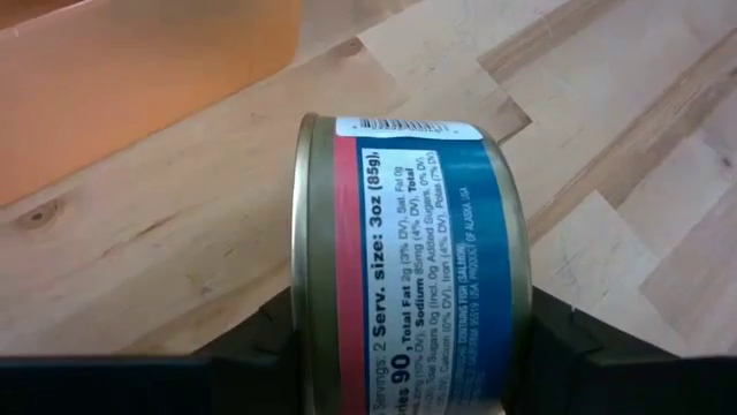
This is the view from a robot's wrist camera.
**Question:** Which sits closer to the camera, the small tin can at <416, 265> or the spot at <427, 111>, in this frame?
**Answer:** the small tin can at <416, 265>

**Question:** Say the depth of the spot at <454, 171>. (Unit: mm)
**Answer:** 76 millimeters or so.

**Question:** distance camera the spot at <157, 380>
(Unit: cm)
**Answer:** 3.5 centimeters from the camera.

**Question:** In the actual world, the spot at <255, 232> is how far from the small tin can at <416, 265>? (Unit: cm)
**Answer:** That's roughly 9.8 centimeters.

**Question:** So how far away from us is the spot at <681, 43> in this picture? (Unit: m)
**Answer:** Somewhere near 0.216 meters.

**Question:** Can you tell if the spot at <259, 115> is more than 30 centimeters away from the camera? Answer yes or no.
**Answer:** no

